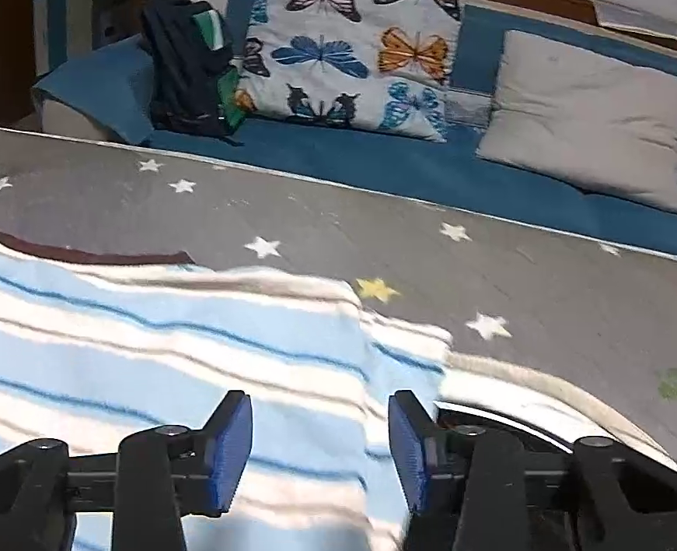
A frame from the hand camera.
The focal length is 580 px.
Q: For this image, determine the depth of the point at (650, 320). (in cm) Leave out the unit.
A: 36.4
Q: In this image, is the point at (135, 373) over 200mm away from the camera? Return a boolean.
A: true
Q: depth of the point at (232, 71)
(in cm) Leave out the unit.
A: 144.9
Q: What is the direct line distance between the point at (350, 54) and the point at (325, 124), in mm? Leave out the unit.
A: 213
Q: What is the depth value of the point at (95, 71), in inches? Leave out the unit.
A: 46.9
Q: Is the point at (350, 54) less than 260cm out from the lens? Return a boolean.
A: true
